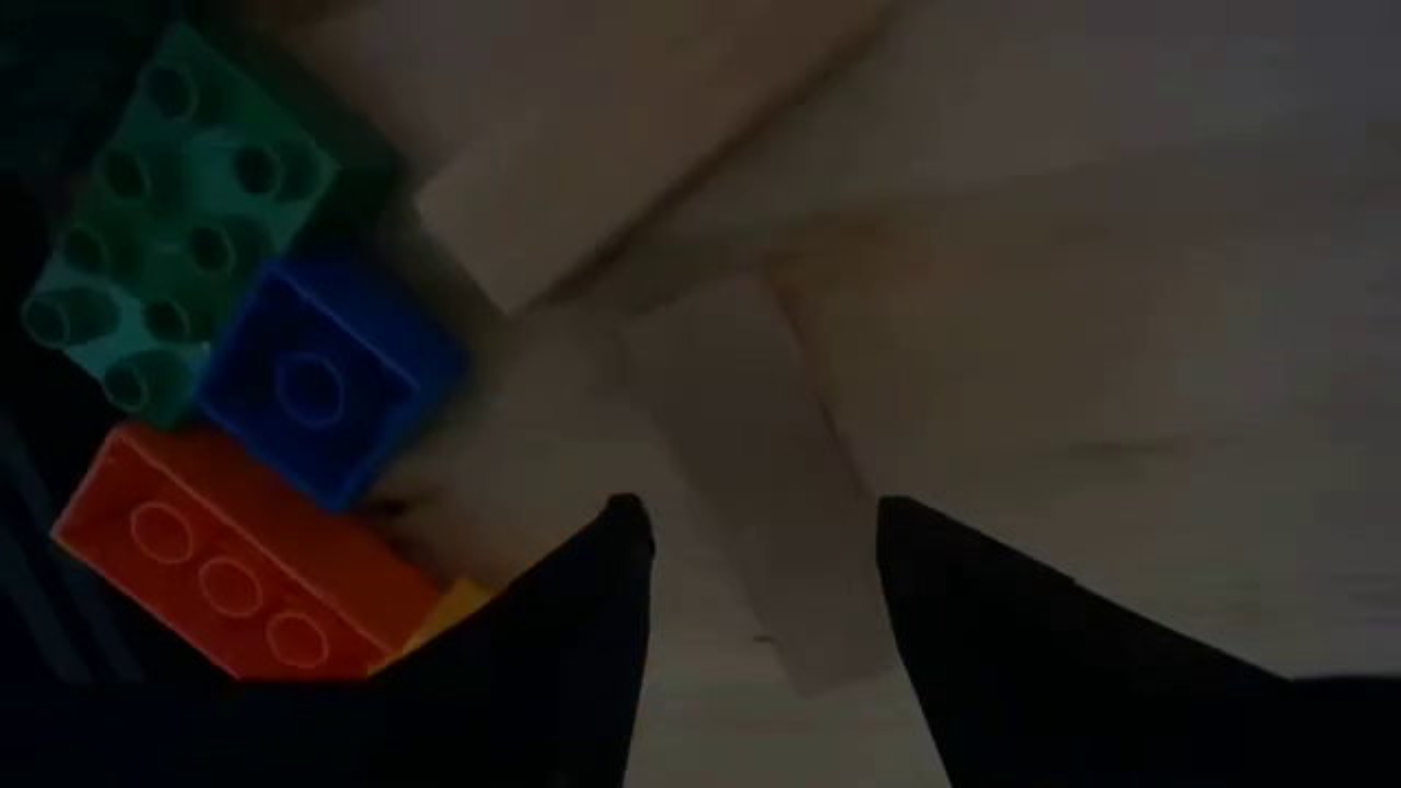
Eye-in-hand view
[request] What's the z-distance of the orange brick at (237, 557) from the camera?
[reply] Roughly 13.1 centimetres.
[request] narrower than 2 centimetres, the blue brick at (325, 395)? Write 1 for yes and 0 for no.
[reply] 0
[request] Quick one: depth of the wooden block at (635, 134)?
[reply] It's roughly 10.8 centimetres from the lens.
